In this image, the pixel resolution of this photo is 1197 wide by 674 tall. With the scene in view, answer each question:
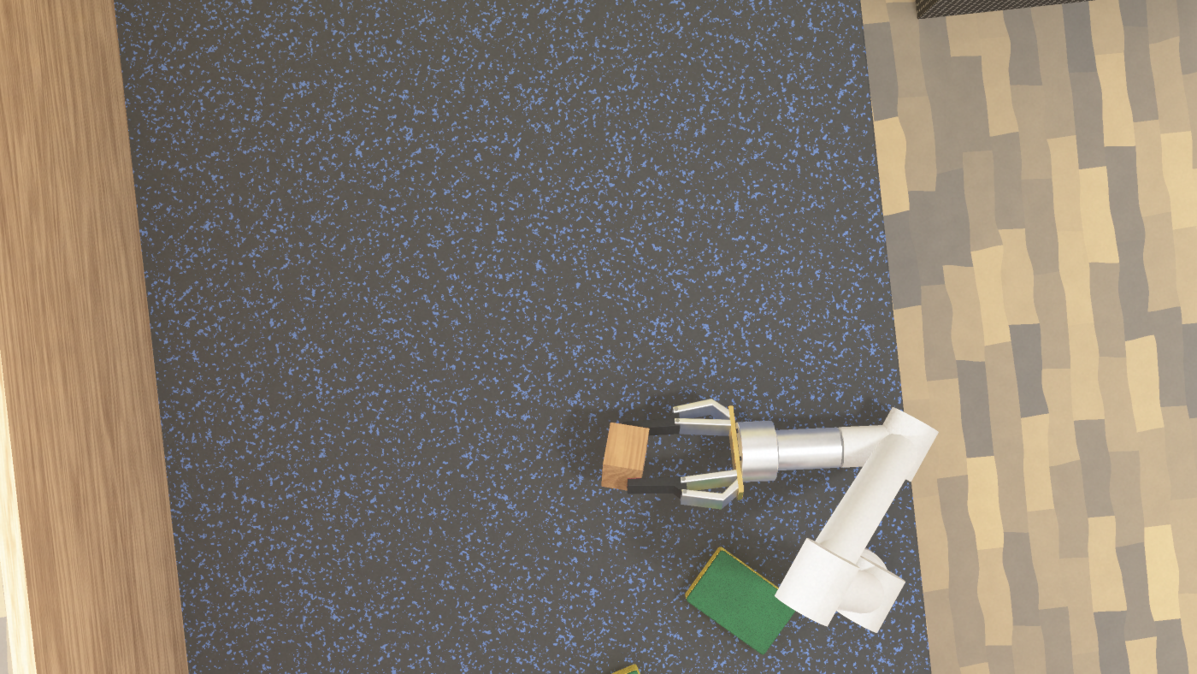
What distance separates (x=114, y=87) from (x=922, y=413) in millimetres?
1307

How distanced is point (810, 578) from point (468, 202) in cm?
62.3

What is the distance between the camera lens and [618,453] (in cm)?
177.1

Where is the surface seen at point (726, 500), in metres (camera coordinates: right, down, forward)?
(0.140, 0.179, 1.772)

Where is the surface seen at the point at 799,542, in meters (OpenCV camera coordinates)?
(0.234, 0.239, 1.886)

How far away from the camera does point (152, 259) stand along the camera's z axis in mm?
1877

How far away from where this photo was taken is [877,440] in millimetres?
1796

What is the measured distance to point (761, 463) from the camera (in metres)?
1.777

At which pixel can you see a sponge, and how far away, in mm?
[740,600], 1853 mm

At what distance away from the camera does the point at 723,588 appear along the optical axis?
1.853 meters

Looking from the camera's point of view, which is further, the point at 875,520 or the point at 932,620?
the point at 932,620

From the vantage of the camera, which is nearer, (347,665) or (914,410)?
(347,665)

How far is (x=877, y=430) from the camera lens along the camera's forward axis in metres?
1.803

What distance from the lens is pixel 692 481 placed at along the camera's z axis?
1.774 m

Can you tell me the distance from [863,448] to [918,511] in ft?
2.473

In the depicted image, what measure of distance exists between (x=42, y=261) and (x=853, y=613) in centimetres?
90.8

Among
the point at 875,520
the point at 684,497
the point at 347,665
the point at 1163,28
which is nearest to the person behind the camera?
the point at 875,520

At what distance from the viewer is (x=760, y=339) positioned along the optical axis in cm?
188.3
